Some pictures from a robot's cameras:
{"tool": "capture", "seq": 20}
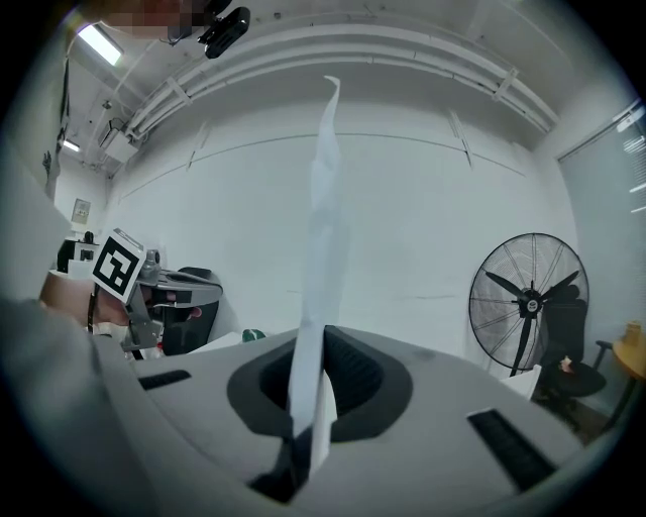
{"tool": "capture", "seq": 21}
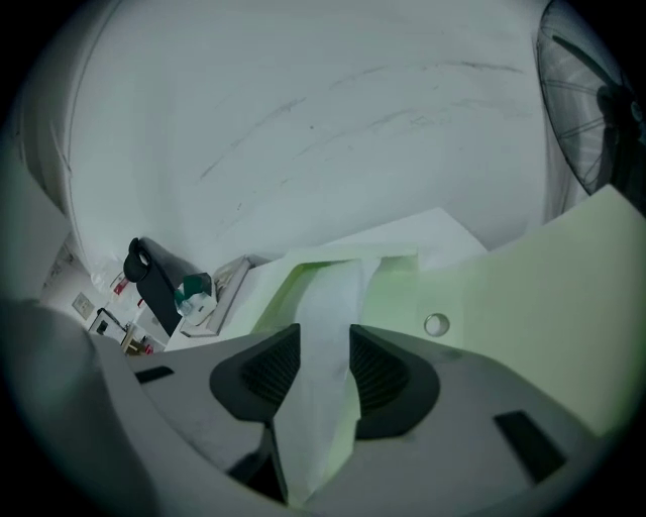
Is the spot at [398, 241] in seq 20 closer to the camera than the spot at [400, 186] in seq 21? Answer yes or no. No.
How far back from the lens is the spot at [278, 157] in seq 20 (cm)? Roughly 96.2 cm.
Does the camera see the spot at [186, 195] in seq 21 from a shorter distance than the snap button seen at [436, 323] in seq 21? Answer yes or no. No.
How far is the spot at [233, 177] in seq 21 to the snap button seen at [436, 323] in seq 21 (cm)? Roughly 50.6 cm.
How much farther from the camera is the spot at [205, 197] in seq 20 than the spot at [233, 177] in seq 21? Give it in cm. 67.7 cm.
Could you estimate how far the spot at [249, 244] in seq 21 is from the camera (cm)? Roughly 47.2 cm.
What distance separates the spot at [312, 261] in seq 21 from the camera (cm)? Roughly 24.2 cm.
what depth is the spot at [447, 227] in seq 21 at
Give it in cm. Roughly 24.4 cm.
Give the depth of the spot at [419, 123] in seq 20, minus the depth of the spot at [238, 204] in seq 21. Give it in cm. 48.5 cm.
